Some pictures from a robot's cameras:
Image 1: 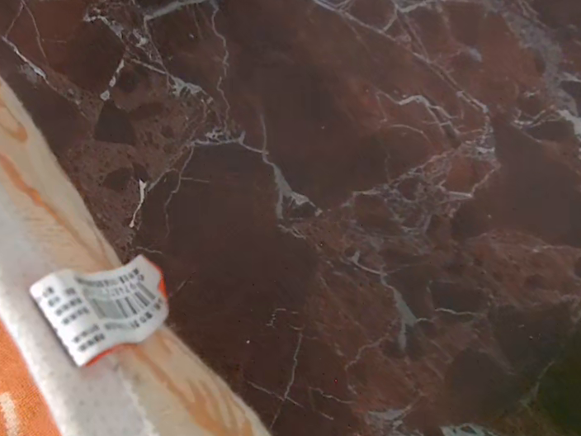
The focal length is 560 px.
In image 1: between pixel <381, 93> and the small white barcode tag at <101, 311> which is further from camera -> pixel <381, 93>
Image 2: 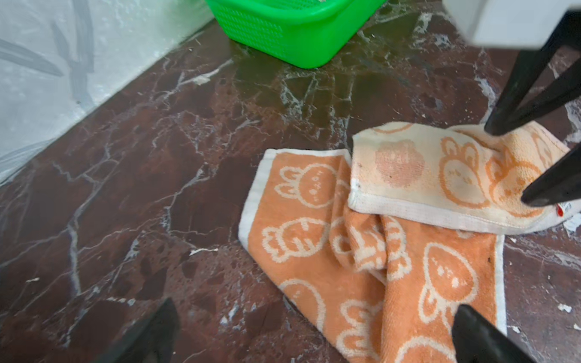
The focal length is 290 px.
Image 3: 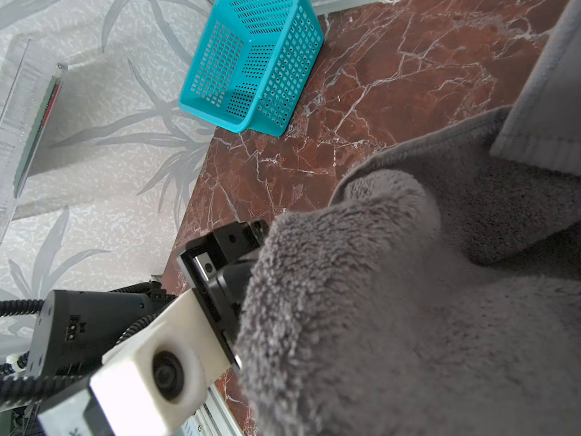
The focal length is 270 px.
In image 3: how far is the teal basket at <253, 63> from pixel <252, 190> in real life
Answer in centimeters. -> roughly 32.1 cm
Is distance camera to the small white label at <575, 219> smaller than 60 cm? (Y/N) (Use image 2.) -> Y
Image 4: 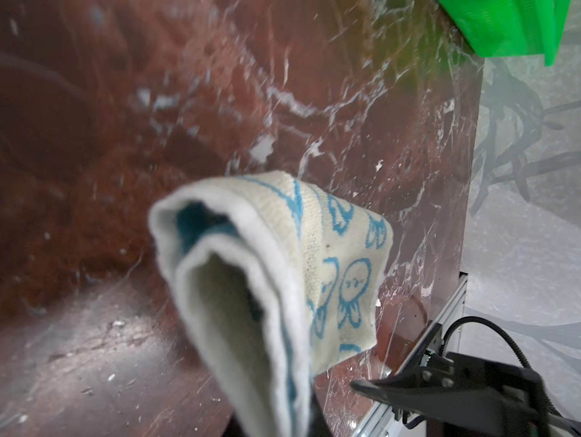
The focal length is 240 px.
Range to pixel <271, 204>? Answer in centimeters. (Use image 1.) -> roughly 31.0 cm
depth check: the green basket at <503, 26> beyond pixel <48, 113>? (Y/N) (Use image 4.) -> Y
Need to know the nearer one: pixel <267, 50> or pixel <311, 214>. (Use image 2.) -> pixel <311, 214>
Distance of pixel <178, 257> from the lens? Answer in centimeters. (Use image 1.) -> roughly 29.4 cm
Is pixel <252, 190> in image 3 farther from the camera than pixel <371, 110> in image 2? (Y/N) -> Y
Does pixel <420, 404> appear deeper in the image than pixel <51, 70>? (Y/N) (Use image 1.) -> N
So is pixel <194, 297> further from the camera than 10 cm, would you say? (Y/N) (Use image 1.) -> Y
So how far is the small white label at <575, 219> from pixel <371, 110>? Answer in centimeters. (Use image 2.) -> roughly 21.1 cm
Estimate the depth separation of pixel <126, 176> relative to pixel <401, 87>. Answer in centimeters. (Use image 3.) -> roughly 32.6 cm
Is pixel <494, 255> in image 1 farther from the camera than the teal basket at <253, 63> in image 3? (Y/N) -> N
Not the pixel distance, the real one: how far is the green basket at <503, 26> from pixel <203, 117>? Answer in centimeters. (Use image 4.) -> roughly 40.6 cm
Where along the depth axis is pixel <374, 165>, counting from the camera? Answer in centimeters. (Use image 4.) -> roughly 26.3 cm
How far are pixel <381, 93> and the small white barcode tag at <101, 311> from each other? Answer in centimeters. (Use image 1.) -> roughly 26.9 cm
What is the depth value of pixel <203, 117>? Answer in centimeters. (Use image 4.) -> roughly 13.0 cm
